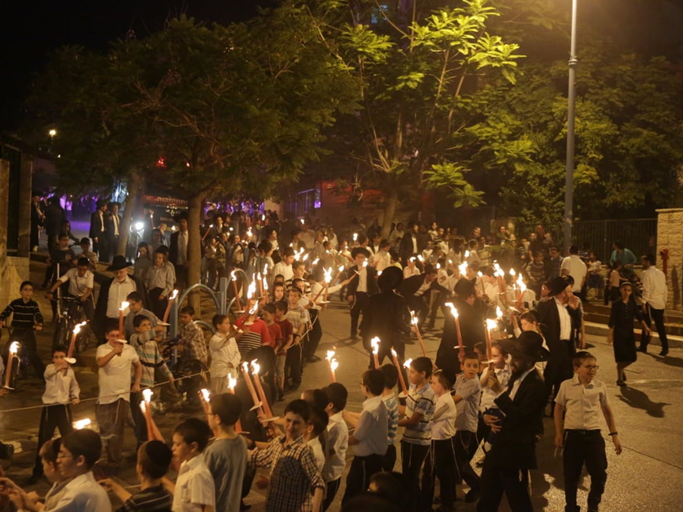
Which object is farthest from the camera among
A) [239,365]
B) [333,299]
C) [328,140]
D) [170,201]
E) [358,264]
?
[170,201]

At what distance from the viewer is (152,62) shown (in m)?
13.7

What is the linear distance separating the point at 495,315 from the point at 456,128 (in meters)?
14.0

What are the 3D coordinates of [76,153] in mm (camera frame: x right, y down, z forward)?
(-4684, -1805, 13829)

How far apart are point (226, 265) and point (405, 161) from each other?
912 cm

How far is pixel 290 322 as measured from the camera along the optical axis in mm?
11858

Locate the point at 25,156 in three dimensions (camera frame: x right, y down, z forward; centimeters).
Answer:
(-638, -201, 1580)

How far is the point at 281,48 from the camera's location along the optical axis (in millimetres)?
14549

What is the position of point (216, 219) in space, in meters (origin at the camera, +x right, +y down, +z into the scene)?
(-3.73, -1.08, 23.44)

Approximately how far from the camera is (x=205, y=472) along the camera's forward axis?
15.7 ft

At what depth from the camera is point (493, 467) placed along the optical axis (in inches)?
252

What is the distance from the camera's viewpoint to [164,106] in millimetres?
13749

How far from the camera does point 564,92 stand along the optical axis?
28.0 m

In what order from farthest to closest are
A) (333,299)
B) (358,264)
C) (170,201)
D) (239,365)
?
(170,201)
(333,299)
(358,264)
(239,365)

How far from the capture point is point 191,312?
430 inches

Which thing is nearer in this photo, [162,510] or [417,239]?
[162,510]

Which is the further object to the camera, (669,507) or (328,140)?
(328,140)

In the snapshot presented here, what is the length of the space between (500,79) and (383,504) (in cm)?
2412

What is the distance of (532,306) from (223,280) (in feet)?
18.6

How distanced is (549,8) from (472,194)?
650cm

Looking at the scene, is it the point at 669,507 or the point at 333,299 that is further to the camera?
the point at 333,299

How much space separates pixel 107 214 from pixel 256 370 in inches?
652

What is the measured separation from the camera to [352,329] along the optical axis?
16.2 metres
